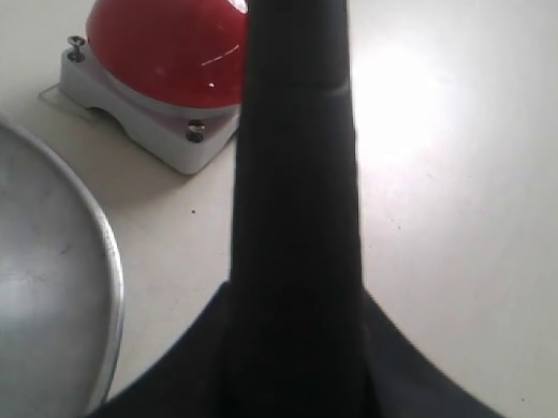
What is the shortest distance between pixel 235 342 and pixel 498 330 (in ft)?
0.794

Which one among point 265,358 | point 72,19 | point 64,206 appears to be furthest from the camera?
point 72,19

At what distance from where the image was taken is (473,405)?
69 millimetres

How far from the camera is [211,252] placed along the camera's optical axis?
0.801 ft

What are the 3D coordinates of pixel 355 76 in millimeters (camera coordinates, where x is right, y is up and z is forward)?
(56, 96, 378)

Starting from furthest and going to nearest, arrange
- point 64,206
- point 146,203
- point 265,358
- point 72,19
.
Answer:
point 72,19
point 146,203
point 64,206
point 265,358

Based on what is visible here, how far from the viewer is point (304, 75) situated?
0.243ft

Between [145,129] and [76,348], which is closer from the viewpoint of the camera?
[76,348]

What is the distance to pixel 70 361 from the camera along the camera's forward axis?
7.41 inches

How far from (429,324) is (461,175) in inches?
5.00

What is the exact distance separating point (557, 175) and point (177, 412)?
1.315 feet

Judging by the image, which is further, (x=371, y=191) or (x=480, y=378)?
(x=371, y=191)

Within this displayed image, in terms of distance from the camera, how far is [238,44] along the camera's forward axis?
243 millimetres

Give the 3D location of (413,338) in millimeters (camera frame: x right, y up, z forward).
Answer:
(65, -62, 257)

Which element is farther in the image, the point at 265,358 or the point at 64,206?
the point at 64,206

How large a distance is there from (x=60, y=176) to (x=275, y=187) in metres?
0.173

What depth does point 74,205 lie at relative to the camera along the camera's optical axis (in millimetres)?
217

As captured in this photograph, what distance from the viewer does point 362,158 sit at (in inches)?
12.79

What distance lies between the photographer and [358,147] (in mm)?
329

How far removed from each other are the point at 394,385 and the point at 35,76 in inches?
9.99

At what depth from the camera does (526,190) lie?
36.9 centimetres

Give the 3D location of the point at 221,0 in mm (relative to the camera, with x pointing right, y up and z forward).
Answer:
(-26, 96, 238)
